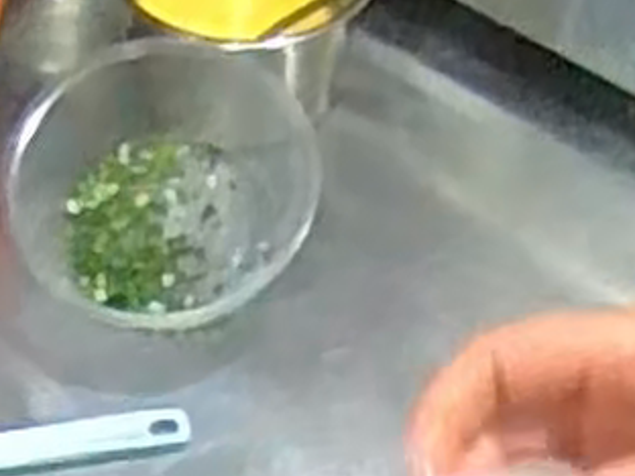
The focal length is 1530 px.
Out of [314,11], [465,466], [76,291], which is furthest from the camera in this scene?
[314,11]

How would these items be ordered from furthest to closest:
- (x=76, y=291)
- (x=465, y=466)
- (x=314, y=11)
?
(x=314, y=11) > (x=76, y=291) > (x=465, y=466)

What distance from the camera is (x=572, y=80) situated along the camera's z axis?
2.751ft

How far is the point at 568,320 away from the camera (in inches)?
15.29

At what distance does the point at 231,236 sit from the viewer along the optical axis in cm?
74.9

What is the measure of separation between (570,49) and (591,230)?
9.6 cm

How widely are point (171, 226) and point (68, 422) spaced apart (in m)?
0.118

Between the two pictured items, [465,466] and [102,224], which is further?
[102,224]

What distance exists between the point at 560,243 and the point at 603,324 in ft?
1.484

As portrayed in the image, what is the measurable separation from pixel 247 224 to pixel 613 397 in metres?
0.383

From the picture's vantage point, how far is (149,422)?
0.688 metres

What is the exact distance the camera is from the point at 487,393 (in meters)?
0.395

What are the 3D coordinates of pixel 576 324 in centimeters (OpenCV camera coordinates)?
(6.3, 2.1, 38.8)

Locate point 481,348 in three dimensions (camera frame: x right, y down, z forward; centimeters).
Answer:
(4.1, 2.8, 39.4)

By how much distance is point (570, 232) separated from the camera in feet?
2.734

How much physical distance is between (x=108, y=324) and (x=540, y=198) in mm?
255

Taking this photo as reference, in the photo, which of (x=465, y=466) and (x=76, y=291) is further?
(x=76, y=291)

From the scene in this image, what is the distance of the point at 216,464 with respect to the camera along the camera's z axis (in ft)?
2.226

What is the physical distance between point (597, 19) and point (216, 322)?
9.87 inches

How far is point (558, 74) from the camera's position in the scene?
841 mm

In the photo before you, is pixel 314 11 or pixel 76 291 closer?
pixel 76 291

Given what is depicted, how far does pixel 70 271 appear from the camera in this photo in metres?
0.728

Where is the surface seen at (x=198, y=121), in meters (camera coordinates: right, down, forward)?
(-0.061, -0.059, 0.775)
